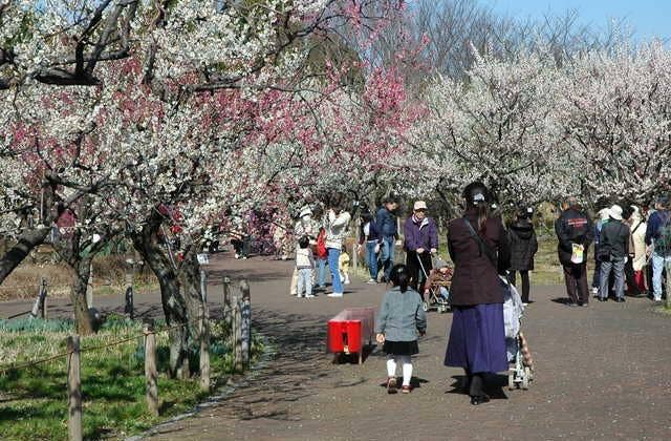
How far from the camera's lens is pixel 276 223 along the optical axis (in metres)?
17.1

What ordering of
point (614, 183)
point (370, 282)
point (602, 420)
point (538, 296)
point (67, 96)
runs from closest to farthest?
point (602, 420), point (67, 96), point (538, 296), point (370, 282), point (614, 183)

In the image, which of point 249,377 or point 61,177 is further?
point 249,377

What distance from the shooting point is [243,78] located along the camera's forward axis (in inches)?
489

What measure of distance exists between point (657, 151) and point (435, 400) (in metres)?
24.9

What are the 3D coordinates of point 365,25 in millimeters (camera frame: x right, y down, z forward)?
(332, -2159, 12133)

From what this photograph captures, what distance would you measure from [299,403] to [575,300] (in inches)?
403

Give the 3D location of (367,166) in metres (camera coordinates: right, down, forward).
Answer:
(1.10, -1.86, 37.59)

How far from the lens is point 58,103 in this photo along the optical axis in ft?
45.5

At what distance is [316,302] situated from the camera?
21828 millimetres

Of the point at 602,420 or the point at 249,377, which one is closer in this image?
the point at 602,420

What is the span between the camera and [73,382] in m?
8.46

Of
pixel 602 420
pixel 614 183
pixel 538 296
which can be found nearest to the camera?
pixel 602 420

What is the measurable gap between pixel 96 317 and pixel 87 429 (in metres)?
8.03

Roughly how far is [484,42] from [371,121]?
2262 cm

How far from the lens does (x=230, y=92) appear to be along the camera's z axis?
1577 cm

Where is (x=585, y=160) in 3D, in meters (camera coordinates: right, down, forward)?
(8.05, -1.94, 35.19)

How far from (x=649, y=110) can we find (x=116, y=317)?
21268 millimetres

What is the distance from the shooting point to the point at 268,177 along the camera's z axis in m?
17.1

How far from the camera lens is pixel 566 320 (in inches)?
666

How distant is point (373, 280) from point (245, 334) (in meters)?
12.8

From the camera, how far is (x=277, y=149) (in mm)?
34312

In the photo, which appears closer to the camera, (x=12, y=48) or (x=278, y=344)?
(x=12, y=48)
